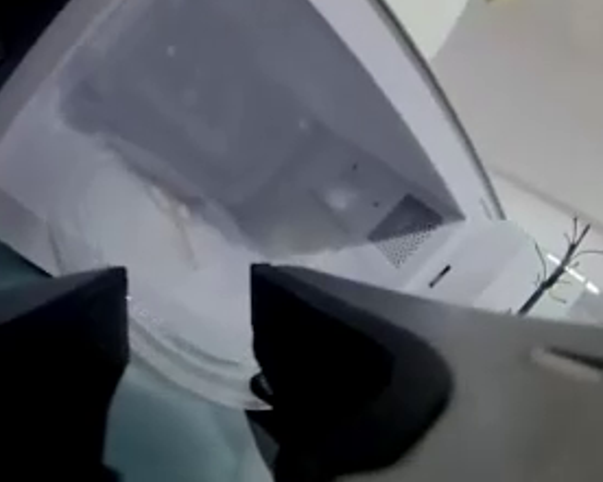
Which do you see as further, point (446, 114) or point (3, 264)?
point (446, 114)

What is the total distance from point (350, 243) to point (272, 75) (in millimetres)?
223

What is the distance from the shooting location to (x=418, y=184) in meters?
0.306

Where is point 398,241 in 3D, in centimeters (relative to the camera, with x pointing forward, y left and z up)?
(30.4, -8.3, -0.2)

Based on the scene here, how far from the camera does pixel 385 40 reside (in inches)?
6.06

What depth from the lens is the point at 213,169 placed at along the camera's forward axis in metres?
0.432

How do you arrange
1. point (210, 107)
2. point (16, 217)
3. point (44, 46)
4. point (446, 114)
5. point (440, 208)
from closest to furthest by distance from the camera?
point (44, 46) → point (16, 217) → point (446, 114) → point (440, 208) → point (210, 107)

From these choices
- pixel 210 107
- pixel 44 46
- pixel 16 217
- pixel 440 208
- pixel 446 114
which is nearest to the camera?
pixel 44 46

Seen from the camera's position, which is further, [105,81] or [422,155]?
[105,81]

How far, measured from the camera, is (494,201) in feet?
0.905

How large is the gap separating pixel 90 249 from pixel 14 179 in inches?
2.39

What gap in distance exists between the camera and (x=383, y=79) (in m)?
0.167

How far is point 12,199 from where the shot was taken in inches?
4.98

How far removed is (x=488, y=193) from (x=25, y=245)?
0.321m

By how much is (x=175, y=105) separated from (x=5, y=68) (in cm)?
30.3

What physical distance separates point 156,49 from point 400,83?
0.953ft

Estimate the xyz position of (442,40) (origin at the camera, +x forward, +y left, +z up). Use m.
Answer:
(0.299, -0.157, 0.187)

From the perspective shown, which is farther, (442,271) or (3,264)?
(442,271)

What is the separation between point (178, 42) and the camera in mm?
312

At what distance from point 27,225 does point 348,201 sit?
0.295m

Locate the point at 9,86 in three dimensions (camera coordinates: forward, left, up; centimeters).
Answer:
(9.2, 12.3, 5.8)

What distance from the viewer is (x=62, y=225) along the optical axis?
0.506ft

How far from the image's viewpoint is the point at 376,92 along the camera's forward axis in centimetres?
17.7
